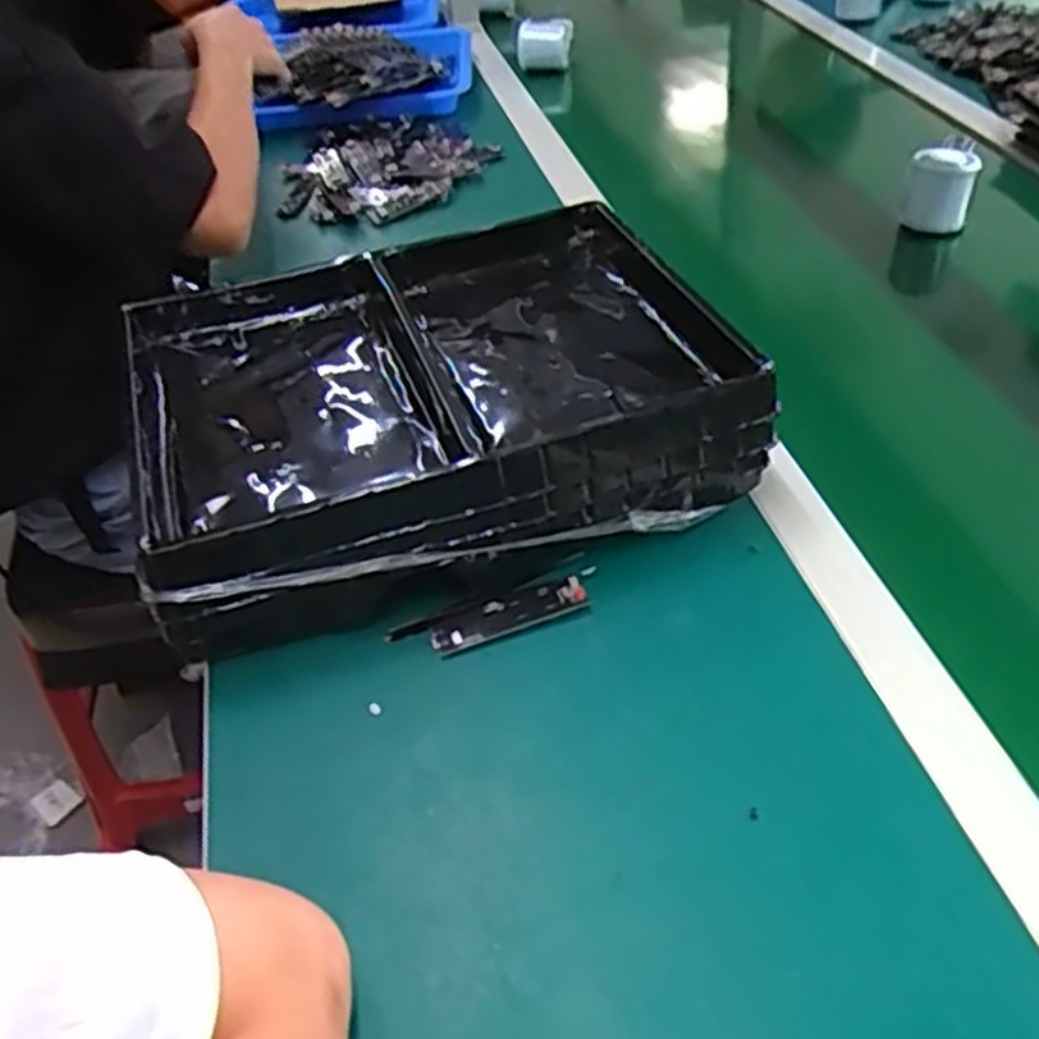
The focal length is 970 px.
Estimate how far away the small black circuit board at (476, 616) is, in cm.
57.1
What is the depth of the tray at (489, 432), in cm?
66.8
